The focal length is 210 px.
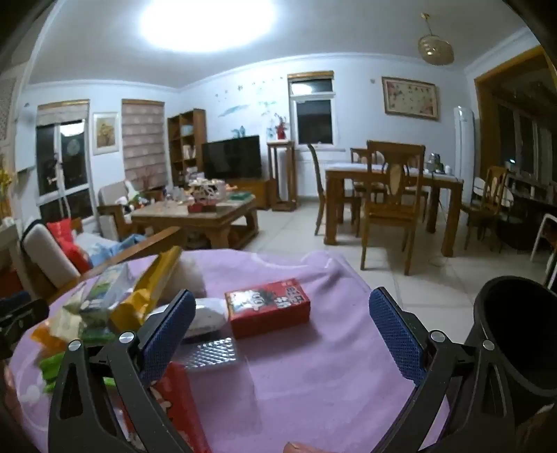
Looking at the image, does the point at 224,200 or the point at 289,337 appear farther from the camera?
the point at 224,200

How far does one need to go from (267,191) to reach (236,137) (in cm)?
131.5

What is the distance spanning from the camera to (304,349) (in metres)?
0.186

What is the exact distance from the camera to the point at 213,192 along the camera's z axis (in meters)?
2.244

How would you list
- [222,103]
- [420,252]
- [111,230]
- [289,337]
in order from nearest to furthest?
[289,337] → [420,252] → [111,230] → [222,103]

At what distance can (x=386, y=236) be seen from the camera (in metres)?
2.243

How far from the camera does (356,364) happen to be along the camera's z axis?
0.540ft

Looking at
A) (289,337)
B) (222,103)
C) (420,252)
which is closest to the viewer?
(289,337)

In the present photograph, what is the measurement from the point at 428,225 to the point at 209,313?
290.6 centimetres

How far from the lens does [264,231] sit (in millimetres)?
2620

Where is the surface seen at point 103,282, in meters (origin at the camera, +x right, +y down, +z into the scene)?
(-0.254, 0.069, 0.225)

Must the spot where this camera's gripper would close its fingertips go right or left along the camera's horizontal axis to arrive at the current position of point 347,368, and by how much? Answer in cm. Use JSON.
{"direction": "right", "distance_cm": 5.9}

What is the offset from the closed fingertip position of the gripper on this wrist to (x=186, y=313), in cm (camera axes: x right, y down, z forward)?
(-4.6, 0.1, -3.7)

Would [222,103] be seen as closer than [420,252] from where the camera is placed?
No

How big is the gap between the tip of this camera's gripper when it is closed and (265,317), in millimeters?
87

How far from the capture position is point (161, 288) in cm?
20.3

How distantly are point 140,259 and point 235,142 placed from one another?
3.472 metres

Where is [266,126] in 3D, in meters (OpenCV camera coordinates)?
(-0.246, -1.905, 3.458)

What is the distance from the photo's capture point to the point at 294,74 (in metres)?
2.963

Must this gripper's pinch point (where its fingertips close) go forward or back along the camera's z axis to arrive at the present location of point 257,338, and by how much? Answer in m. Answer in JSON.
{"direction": "forward", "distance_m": 0.071}

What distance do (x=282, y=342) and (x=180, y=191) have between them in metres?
2.618

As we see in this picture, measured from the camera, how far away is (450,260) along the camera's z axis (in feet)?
5.297

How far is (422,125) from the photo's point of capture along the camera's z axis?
2618mm

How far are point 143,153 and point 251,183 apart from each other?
2209mm

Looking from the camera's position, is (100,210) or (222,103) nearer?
(100,210)

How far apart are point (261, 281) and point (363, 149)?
334.2 centimetres

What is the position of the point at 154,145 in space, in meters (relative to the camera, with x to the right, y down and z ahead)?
(-2.476, -1.741, 3.426)
